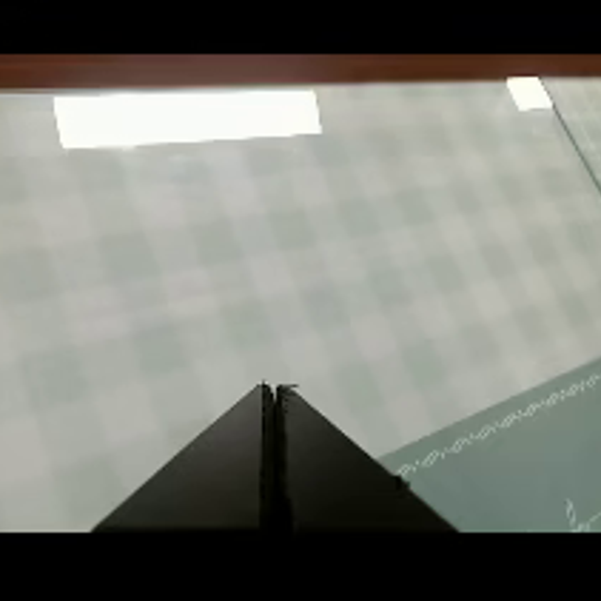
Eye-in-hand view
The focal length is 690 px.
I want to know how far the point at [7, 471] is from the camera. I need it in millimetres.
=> 413 mm
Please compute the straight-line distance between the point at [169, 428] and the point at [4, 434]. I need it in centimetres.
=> 10.7 cm
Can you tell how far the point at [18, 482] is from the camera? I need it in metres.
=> 0.414 m
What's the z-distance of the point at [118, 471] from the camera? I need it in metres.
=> 0.445 m
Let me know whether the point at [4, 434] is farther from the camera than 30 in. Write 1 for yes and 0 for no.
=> 0
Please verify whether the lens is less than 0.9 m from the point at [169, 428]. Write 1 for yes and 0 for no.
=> 1
